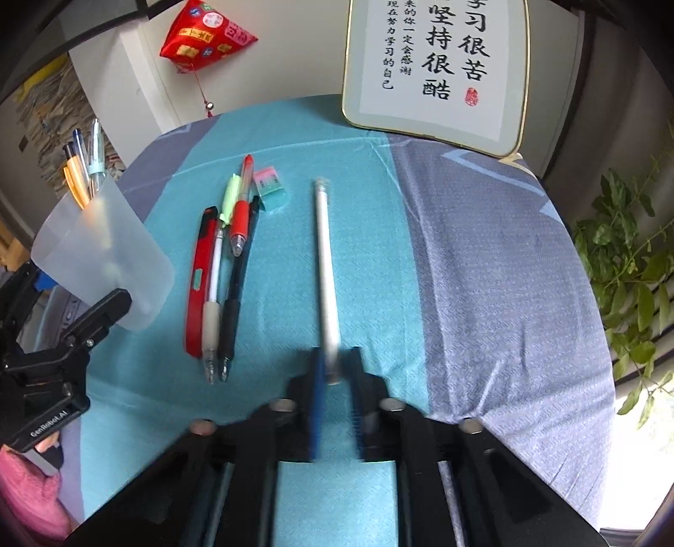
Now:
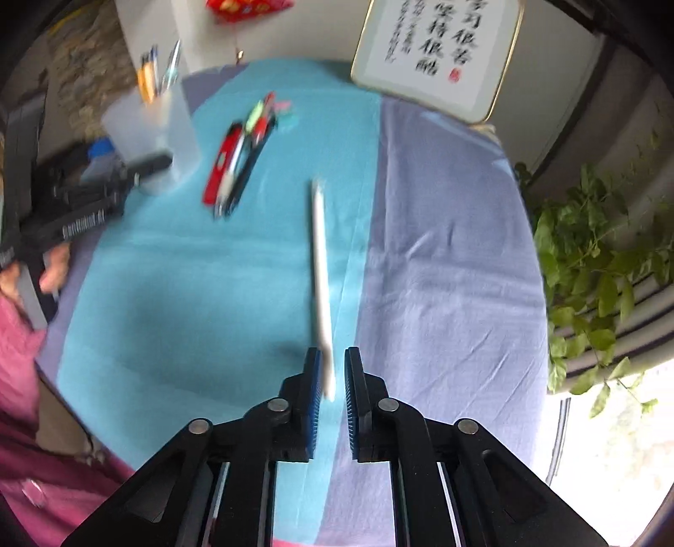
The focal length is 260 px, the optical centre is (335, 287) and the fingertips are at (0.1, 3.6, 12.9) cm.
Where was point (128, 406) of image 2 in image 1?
out of view
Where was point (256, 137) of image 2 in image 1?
[237, 234]
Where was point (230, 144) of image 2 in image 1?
[205, 252]
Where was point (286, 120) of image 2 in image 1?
[273, 199]
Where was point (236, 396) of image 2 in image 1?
out of view
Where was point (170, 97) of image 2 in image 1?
[105, 205]
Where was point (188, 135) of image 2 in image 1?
[147, 248]
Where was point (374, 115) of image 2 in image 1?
[388, 171]
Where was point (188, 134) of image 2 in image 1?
[147, 248]
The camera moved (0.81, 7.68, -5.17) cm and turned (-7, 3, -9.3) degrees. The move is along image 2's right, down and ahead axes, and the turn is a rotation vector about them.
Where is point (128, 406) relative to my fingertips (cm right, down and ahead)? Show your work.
Match in image 1: out of view, so can't triangulate
Estimated depth: about 12.1 cm
Right of the camera: about -14.1 cm
Down from the camera: about 8.1 cm
Offset = (right, down, depth) - fingertips = (-14.1, 8.1, 12.1) - (0.1, 3.6, 12.9) = (-14.2, 4.5, -0.8) cm
If I closed now, would that point be between the fingertips? no
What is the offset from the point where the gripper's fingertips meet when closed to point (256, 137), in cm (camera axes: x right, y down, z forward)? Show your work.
Match in image 1: (237, 234)
Lens distortion: too large to triangulate
Estimated depth: about 19.7 cm
Right of the camera: about -7.0 cm
Down from the camera: about -13.4 cm
Offset = (right, down, depth) - fingertips = (-7.0, -13.4, 19.7) - (0.1, 3.6, 12.9) = (-7.1, -17.0, 6.8) cm
If I closed now, would that point be between the fingertips? no
